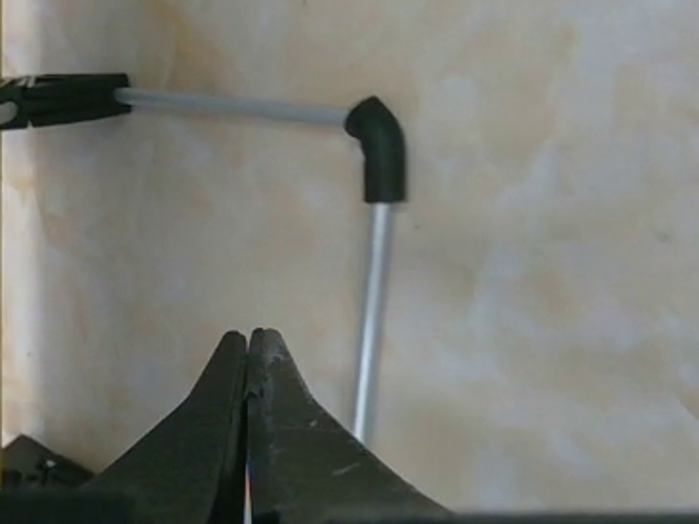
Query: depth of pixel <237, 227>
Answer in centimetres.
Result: 24.0
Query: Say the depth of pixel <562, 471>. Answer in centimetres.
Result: 19.2
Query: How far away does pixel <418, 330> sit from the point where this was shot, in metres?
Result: 0.209
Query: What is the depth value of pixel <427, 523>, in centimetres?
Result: 3.4
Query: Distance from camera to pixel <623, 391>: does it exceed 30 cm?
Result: no
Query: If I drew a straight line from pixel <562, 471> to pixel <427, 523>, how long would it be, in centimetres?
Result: 16.8
